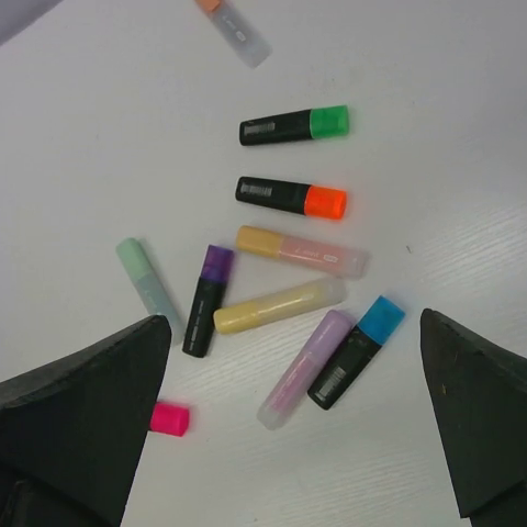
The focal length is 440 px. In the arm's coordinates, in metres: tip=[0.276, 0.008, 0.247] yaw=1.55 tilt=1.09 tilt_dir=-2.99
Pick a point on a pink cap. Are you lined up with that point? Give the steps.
Pink cap: pixel (170, 417)
Going straight down, the gripper lands at: (390, 335)
Offset right in the image ≈ -0.207 m
Offset up in the image ≈ -0.071 m
Image right, in the arm's axes = (cos(yaw), sin(yaw)) = (cos(1.55), sin(1.55)) = (0.021, 1.000)
Image up, in the arm's axes = (-sin(yaw), cos(yaw)) = (-1.000, 0.021)
Move = offset right × image right + offset up × image up = -0.207 × (0.021, 1.000) + (-0.071) × (-1.000, 0.021) = (0.067, -0.208) m
New position = tip + move = (0.276, 0.008) + (0.067, -0.208) = (0.343, -0.200) m
Distance to move = √(0.067² + (-0.208)²) = 0.219 m
Lined up (within 0.02 m)? 0.219 ≥ 0.02, so no
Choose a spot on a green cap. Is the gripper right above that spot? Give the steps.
Green cap: pixel (326, 121)
Going straight down, the gripper lands at: (390, 335)
Offset right in the image ≈ -0.044 m
Offset up in the image ≈ 0.187 m
Image right, in the arm's axes = (cos(yaw), sin(yaw)) = (cos(1.55), sin(1.55)) = (0.021, 1.000)
Image up, in the arm's axes = (-sin(yaw), cos(yaw)) = (-1.000, 0.021)
Move = offset right × image right + offset up × image up = -0.044 × (0.021, 1.000) + 0.187 × (-1.000, 0.021) = (-0.188, -0.040) m
New position = tip + move = (0.276, 0.008) + (-0.188, -0.040) = (0.088, -0.032) m
Distance to move = √((-0.188)² + (-0.040)²) = 0.192 m
Lined up (within 0.02 m)? 0.192 ≥ 0.02, so no
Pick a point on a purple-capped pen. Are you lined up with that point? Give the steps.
Purple-capped pen: pixel (220, 258)
Going straight down, the gripper lands at: (390, 335)
Offset right in the image ≈ -0.150 m
Offset up in the image ≈ 0.073 m
Image right, in the arm's axes = (cos(yaw), sin(yaw)) = (cos(1.55), sin(1.55)) = (0.021, 1.000)
Image up, in the arm's axes = (-sin(yaw), cos(yaw)) = (-1.000, 0.021)
Move = offset right × image right + offset up × image up = -0.150 × (0.021, 1.000) + 0.073 × (-1.000, 0.021) = (-0.076, -0.148) m
New position = tip + move = (0.276, 0.008) + (-0.076, -0.148) = (0.200, -0.140) m
Distance to move = √((-0.076)² + (-0.148)²) = 0.166 m
Lined up (within 0.02 m)? 0.166 ≥ 0.02, so no
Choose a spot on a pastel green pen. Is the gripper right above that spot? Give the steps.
Pastel green pen: pixel (154, 295)
Going straight down, the gripper lands at: (390, 335)
Offset right in the image ≈ -0.228 m
Offset up in the image ≈ 0.043 m
Image right, in the arm's axes = (cos(yaw), sin(yaw)) = (cos(1.55), sin(1.55)) = (0.021, 1.000)
Image up, in the arm's axes = (-sin(yaw), cos(yaw)) = (-1.000, 0.021)
Move = offset right × image right + offset up × image up = -0.228 × (0.021, 1.000) + 0.043 × (-1.000, 0.021) = (-0.048, -0.227) m
New position = tip + move = (0.276, 0.008) + (-0.048, -0.227) = (0.228, -0.219) m
Distance to move = √((-0.048)² + (-0.227)²) = 0.232 m
Lined up (within 0.02 m)? 0.232 ≥ 0.02, so no
